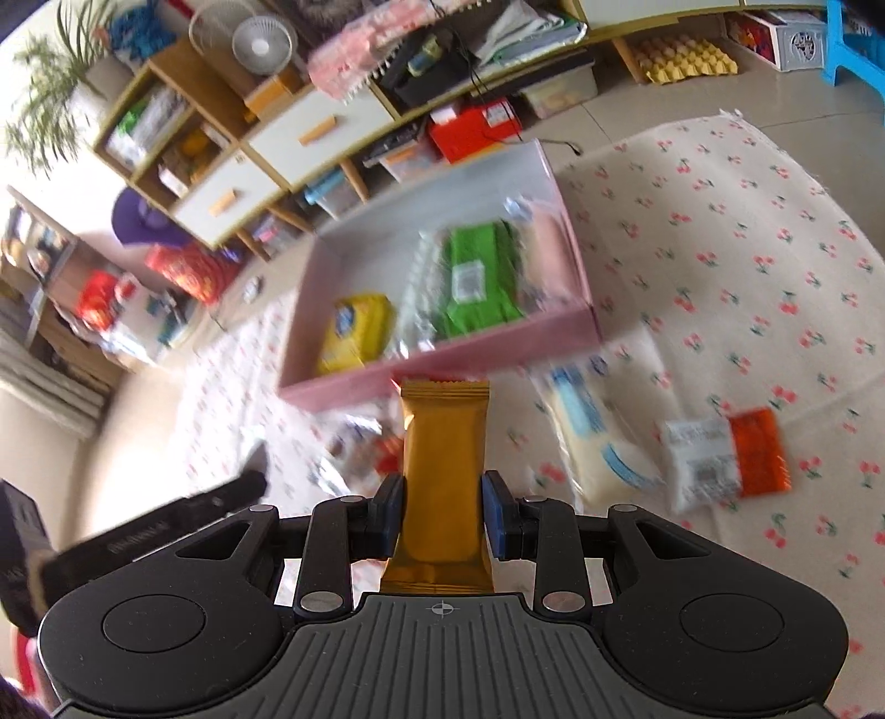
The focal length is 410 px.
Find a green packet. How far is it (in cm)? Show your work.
Location: (480, 255)
Edge pixels: (450, 280), (516, 275)
Size in the image = √((516 - 450)² + (280 - 275)²) = 66 px
Actual size ≈ 4.5 cm
Distance from the camera = focal length · actual size / size in the image = 410 · 4.5 / 66 = 28.0 cm
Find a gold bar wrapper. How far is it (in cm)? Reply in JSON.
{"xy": [441, 555], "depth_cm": 11.4}
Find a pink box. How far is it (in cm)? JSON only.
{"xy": [360, 253], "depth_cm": 42.6}
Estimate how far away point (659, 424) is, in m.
0.214
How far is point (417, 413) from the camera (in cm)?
14.1
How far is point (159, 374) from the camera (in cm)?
156.9
